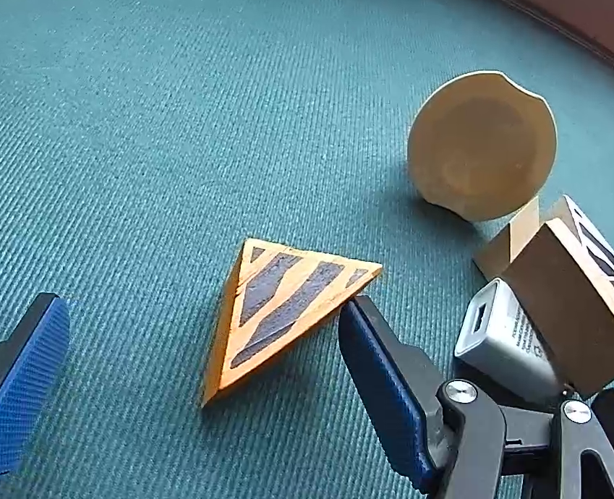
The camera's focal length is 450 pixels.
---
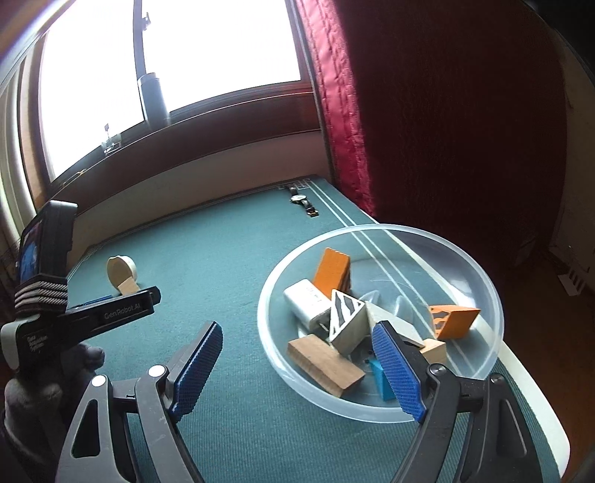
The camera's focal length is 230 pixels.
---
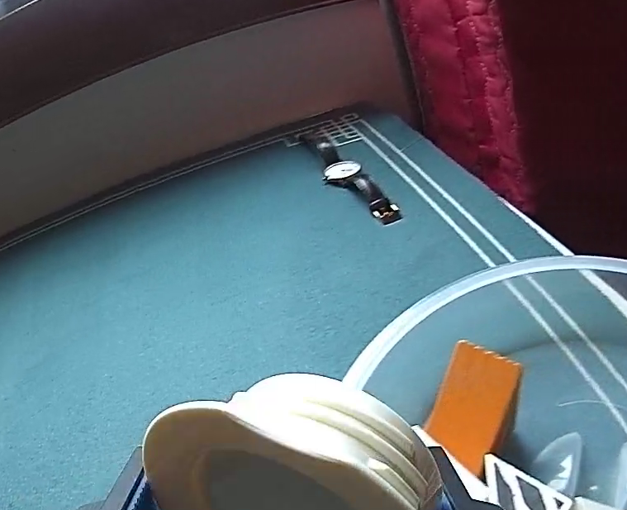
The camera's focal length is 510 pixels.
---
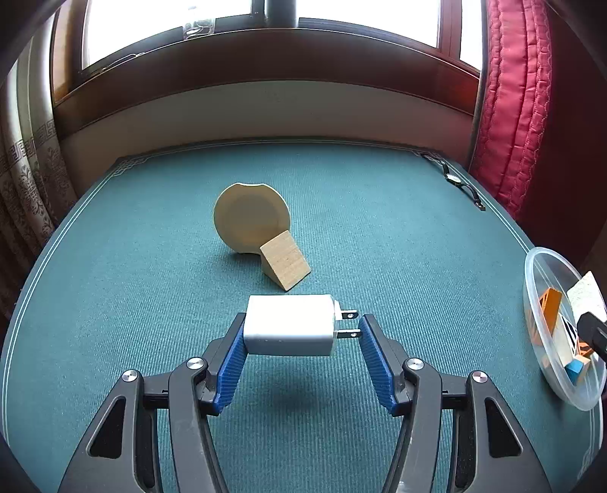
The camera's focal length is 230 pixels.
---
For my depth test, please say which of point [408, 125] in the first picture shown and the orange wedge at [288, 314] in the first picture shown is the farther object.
Point [408, 125] in the first picture shown.
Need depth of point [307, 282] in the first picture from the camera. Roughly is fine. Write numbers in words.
One hundred sixteen millimetres.
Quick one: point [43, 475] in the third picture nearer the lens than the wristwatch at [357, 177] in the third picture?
Yes.
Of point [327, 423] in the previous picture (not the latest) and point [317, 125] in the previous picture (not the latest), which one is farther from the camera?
Point [317, 125] in the previous picture (not the latest).
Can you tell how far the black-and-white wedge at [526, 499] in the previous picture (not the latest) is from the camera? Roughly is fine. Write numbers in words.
One hundred forty-seven millimetres.
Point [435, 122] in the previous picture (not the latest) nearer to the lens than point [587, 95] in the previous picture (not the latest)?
No.
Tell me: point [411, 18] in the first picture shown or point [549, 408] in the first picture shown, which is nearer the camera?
Point [549, 408] in the first picture shown.
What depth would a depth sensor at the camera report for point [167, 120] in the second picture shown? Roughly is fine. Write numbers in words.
Four hundred sixty-two millimetres.
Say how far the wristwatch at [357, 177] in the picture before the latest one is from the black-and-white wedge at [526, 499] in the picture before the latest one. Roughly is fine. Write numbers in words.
Two hundred eighty-five millimetres.
